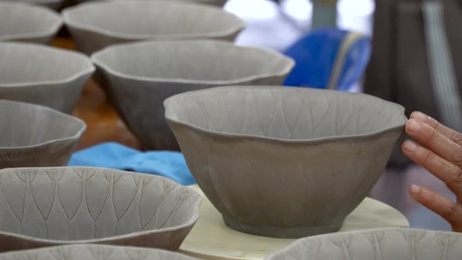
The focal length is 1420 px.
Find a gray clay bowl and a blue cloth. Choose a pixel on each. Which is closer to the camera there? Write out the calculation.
Gray clay bowl: at (285, 154), depth: about 118.4 cm
Blue cloth: at (135, 161), depth: about 142.9 cm
Comparison: 118.4 < 142.9
Closer: gray clay bowl
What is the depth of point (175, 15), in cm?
187.7
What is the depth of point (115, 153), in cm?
151.4
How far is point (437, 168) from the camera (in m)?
1.309
